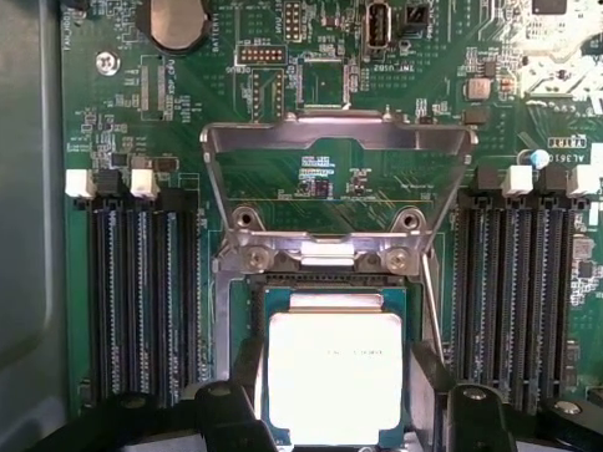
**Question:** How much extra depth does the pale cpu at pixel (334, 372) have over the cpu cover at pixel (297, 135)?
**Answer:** 4cm

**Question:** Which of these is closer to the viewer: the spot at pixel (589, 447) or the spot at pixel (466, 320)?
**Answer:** the spot at pixel (589, 447)

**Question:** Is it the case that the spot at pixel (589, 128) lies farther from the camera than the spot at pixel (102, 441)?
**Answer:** yep

